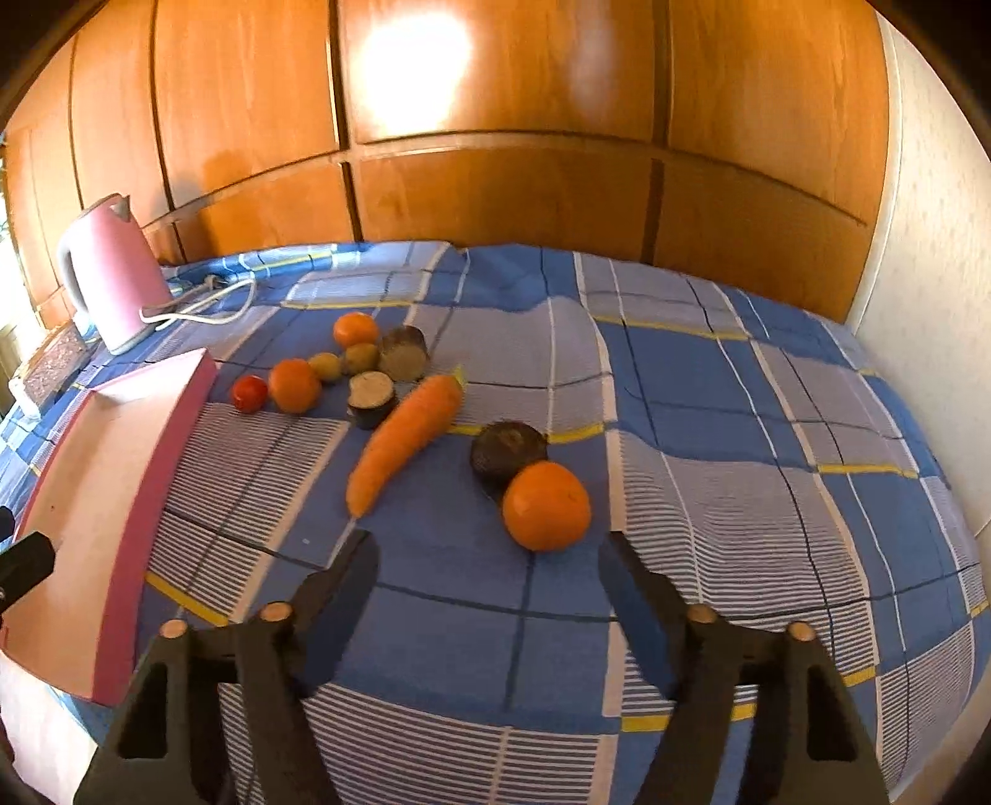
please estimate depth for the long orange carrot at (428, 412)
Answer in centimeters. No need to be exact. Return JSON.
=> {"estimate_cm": 21}
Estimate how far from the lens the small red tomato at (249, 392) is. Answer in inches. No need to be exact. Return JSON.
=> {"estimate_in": 10}
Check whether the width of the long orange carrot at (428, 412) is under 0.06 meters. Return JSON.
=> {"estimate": true}
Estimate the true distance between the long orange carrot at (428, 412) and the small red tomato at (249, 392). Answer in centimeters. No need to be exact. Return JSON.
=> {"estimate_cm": 15}
